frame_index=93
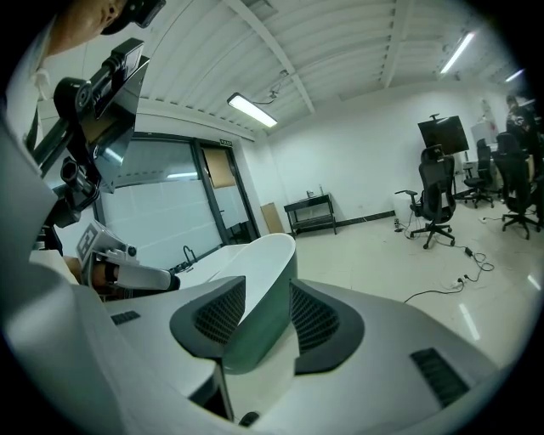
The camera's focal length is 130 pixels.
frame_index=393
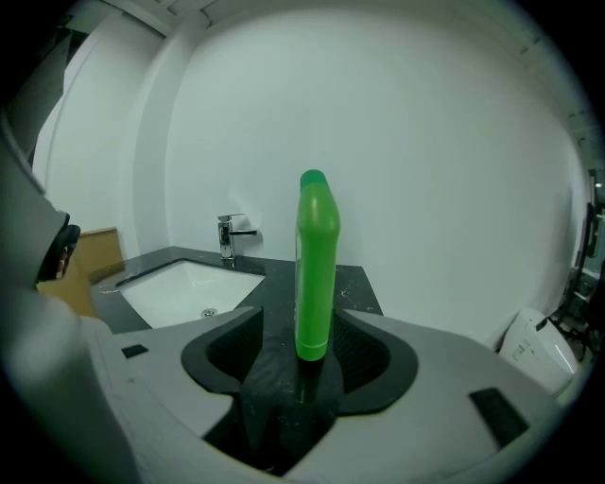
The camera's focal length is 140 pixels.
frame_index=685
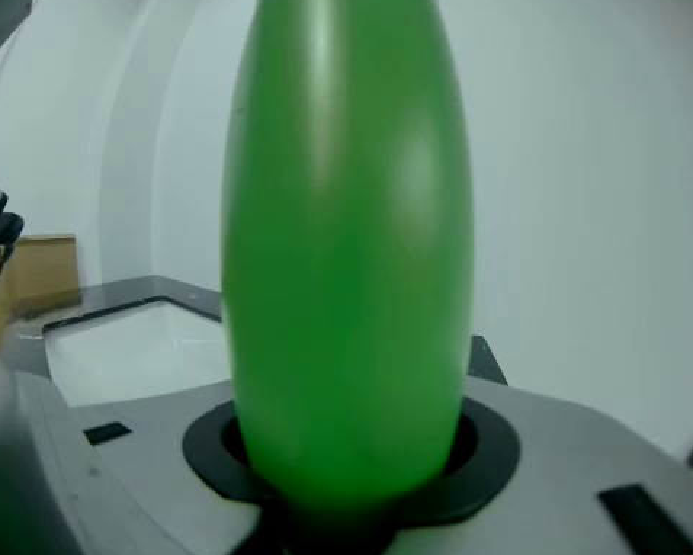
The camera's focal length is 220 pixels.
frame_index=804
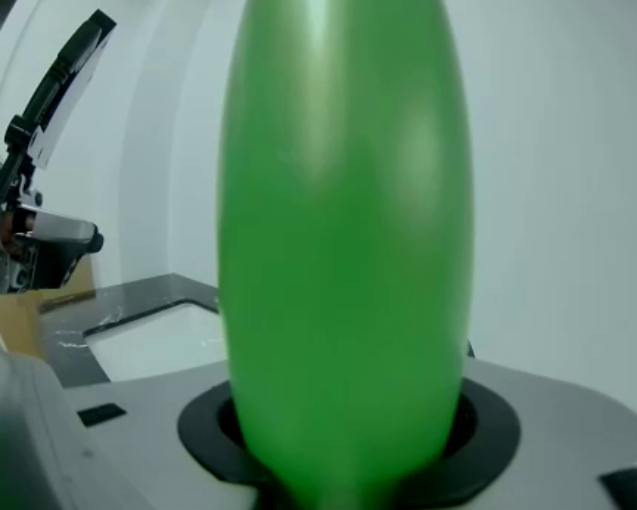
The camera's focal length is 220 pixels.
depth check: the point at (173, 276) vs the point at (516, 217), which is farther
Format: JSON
{"result": "point at (173, 276)"}

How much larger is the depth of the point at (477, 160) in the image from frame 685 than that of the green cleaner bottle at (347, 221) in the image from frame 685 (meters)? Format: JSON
{"result_m": 0.27}

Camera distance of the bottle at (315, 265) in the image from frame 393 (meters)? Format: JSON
{"result_m": 0.12}

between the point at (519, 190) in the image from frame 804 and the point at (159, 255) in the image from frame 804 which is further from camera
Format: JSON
{"result": "point at (159, 255) in the image from frame 804"}

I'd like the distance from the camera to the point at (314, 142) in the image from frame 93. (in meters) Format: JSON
{"result_m": 2.51}

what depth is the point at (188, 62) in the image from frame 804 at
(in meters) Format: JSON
{"result_m": 0.66}

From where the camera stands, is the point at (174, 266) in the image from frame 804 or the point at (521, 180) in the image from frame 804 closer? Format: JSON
{"result": "point at (521, 180) in the image from frame 804"}

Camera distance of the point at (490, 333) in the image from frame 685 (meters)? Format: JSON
{"result_m": 0.35}

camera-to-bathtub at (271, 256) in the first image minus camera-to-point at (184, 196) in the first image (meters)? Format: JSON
{"result_m": -0.45}

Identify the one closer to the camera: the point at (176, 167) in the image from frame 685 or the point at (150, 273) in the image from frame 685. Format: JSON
{"result": "point at (176, 167) in the image from frame 685"}

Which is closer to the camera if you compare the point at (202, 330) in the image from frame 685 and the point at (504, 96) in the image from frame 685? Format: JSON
{"result": "point at (504, 96) in the image from frame 685"}

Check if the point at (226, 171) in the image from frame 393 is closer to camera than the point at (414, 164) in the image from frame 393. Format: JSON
{"result": false}

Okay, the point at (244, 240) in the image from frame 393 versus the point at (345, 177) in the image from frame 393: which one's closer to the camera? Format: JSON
{"result": "point at (345, 177) in the image from frame 393"}

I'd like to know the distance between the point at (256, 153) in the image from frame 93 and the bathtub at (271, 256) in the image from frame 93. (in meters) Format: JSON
{"result_m": 2.59}

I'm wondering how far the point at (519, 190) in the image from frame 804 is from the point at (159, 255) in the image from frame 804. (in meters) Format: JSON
{"result_m": 1.10}

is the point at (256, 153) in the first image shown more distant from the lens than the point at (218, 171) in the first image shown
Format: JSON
{"result": true}

